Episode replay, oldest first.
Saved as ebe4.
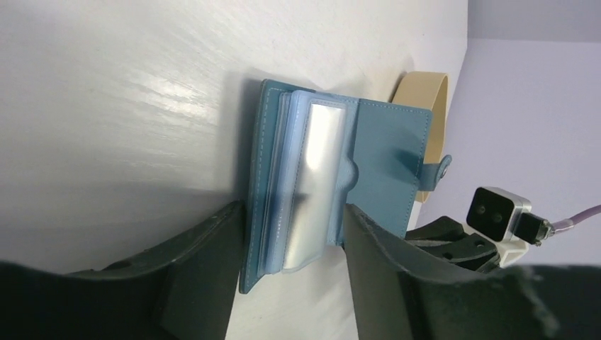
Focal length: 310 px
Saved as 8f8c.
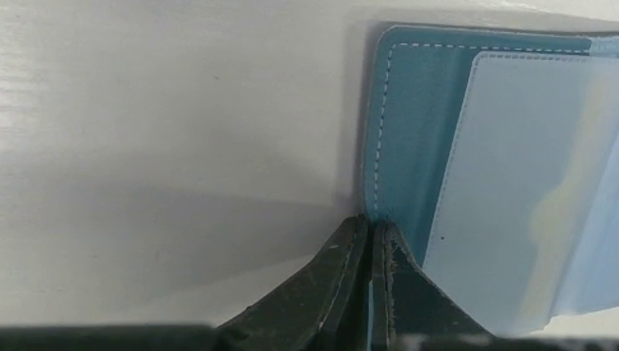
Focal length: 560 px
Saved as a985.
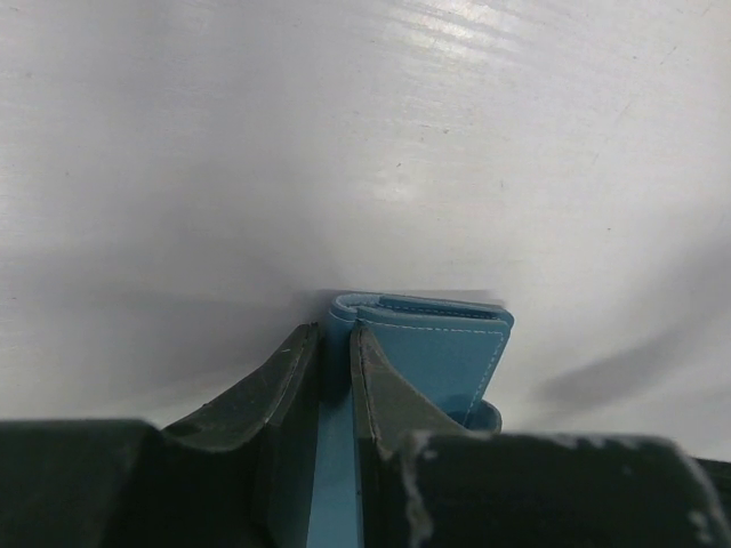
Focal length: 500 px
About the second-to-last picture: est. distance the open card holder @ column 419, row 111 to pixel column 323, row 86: 2.7 centimeters
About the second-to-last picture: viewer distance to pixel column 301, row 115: 13.4 centimeters
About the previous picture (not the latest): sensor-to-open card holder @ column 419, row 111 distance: 14.1 centimeters
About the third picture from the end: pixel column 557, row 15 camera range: 58.4 centimeters
